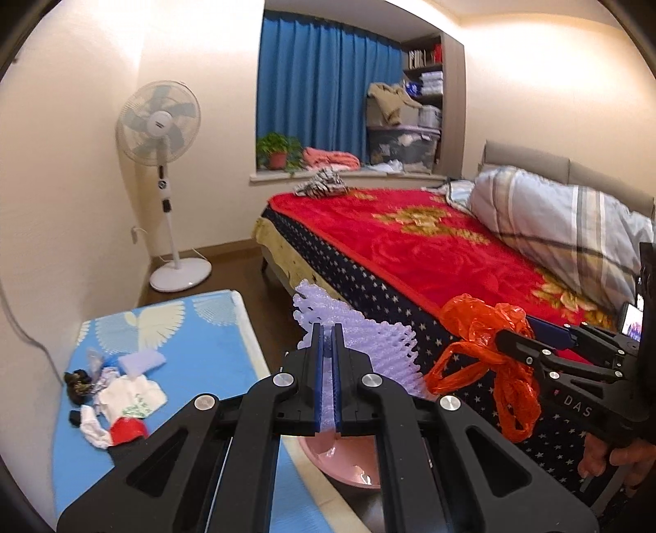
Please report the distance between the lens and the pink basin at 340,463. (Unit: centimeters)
Estimated at 26.6 cm.
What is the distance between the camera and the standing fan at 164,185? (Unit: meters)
Roughly 1.065 m from the viewpoint.
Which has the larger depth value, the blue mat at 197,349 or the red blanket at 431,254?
The red blanket is further.
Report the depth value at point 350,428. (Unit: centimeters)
6.6 cm.
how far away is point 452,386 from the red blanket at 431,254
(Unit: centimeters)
About 44.2 cm, straight-line.
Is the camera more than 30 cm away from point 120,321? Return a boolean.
true
